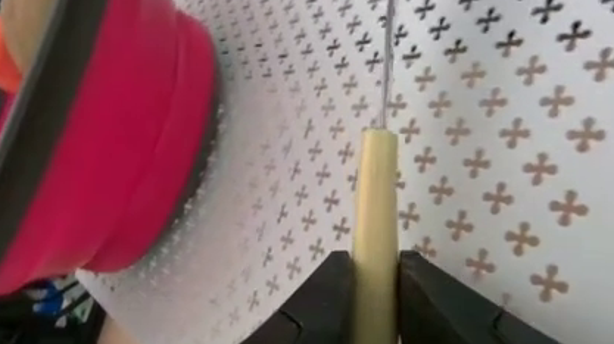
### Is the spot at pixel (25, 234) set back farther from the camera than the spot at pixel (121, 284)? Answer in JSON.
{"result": false}

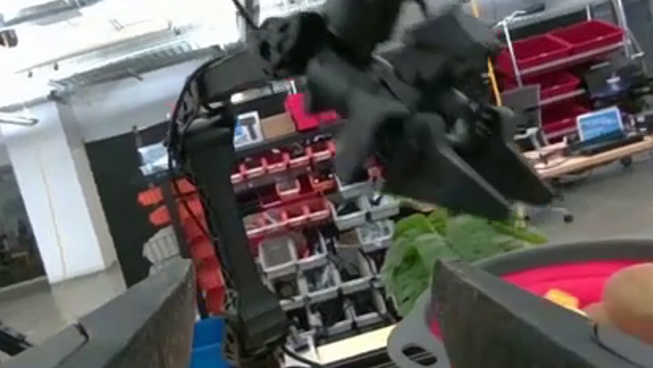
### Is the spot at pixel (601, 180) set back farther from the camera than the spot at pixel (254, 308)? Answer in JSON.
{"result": true}

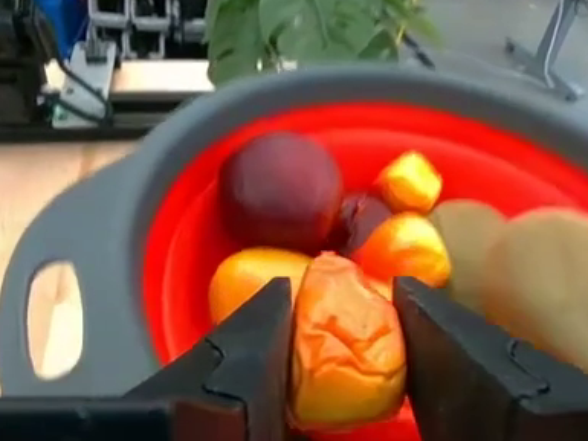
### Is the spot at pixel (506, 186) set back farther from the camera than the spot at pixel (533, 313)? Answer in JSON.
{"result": true}

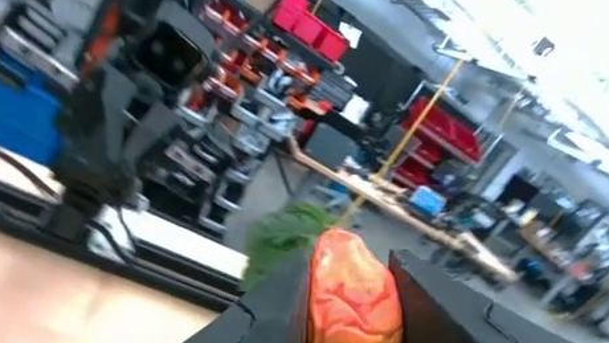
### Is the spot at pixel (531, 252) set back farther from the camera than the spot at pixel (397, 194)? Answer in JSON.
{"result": true}

